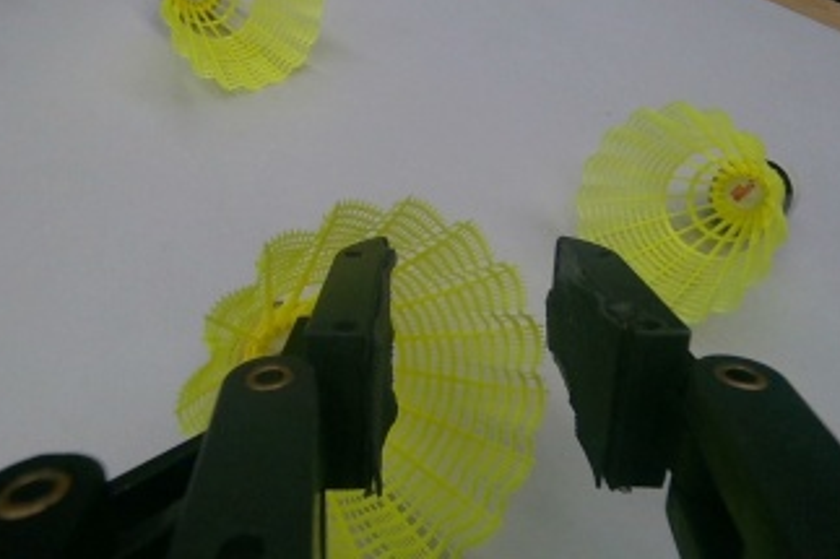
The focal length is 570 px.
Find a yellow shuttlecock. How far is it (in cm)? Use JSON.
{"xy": [685, 191], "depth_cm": 20.1}
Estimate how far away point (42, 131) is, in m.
0.21
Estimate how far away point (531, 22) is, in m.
0.29
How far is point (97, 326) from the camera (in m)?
0.16
